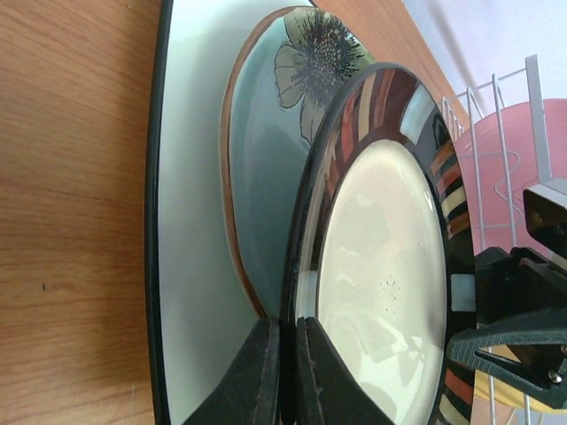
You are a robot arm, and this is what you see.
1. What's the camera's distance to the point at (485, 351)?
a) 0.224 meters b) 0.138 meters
a
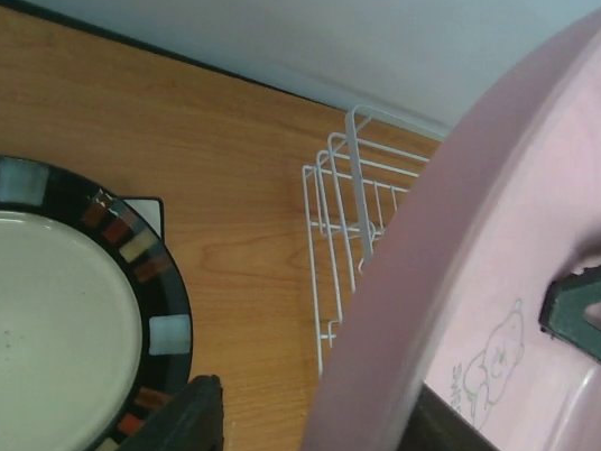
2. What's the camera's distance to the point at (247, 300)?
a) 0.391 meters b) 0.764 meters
a
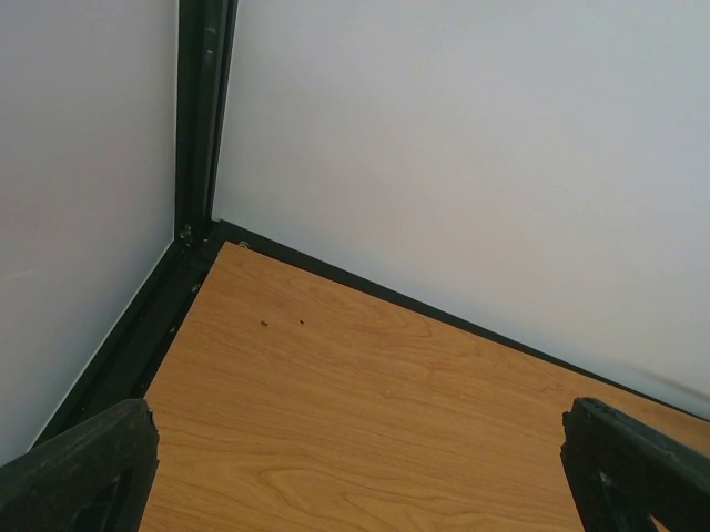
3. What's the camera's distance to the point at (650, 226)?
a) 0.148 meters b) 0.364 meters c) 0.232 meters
b
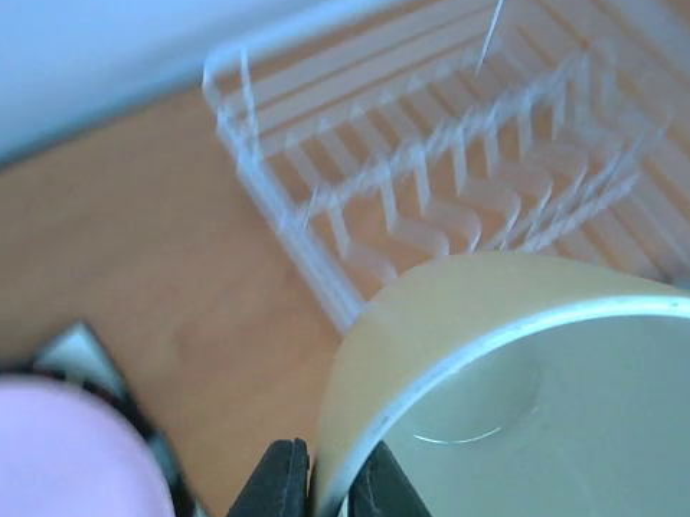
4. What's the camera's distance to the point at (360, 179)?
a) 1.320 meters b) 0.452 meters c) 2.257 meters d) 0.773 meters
b
